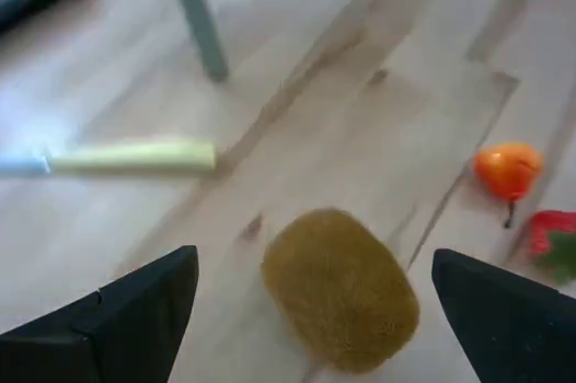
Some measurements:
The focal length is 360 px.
On which side of the strawberry at (559, 234), left or right as the camera sees it, should a brace go so it doesn't tip when the gripper pulls it sideways?

left

If the two objects switched spots, which would shift right in the camera's view, the strawberry at (559, 234) or the brown kiwi?

the brown kiwi

